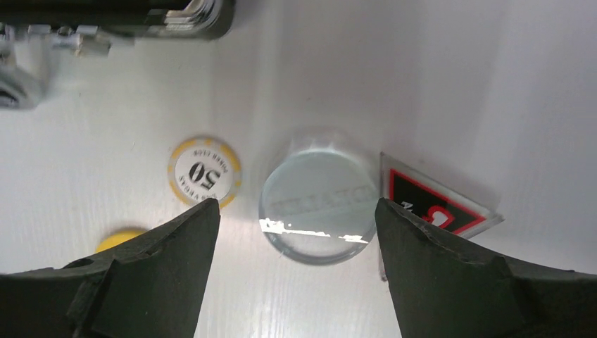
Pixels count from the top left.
The horizontal offset in the image from the tool tip to the yellow-edged white poker chip near (204, 165) is 50 mm left.
